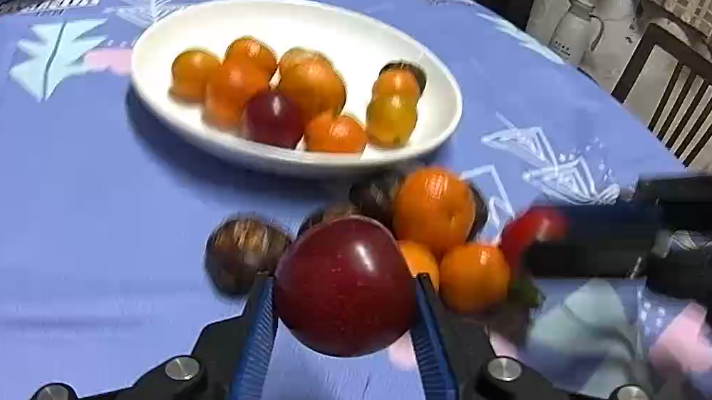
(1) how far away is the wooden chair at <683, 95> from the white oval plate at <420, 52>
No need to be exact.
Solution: 72 cm
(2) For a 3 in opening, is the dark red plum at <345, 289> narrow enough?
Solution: yep
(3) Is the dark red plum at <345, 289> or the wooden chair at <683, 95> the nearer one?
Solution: the dark red plum
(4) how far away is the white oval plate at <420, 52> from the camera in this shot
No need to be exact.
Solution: 39 cm
